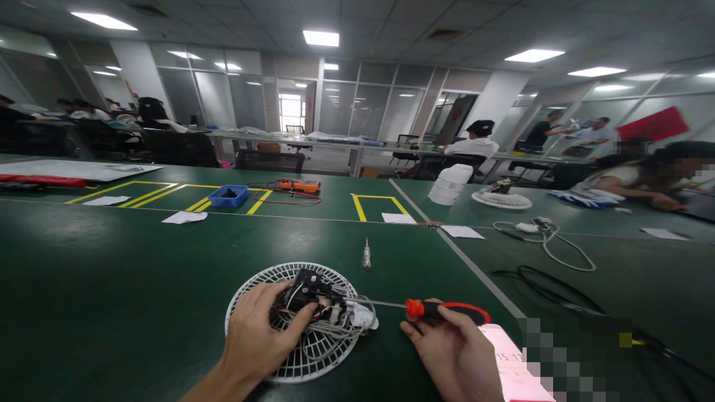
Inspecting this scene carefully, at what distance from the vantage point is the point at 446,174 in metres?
0.89

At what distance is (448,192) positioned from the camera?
886 mm

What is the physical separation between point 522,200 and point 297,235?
1.01m

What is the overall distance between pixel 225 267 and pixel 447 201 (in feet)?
2.84

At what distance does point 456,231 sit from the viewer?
69.2cm

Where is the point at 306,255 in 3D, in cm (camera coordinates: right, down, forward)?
(-12.3, 17.5, 44.5)

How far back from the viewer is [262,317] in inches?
8.01

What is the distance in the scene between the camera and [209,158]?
1631 mm

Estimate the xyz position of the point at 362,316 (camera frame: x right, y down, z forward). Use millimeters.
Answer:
(6, 211, 261)

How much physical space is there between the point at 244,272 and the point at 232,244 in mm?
115

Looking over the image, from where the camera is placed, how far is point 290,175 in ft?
3.91

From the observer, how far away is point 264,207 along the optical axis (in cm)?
65.7

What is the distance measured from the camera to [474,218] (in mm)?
834

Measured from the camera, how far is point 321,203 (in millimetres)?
767

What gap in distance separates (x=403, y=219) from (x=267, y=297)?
21.92 inches

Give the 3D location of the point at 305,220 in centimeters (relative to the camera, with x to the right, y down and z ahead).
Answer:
(-17.2, 8.6, 60.3)
